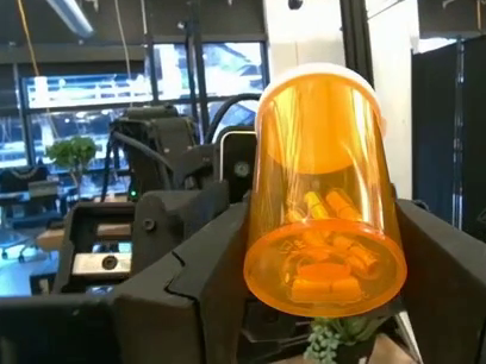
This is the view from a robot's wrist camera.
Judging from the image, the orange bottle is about 70 millimeters long.
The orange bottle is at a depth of 89 millimeters.
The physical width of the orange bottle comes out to 35 millimeters.
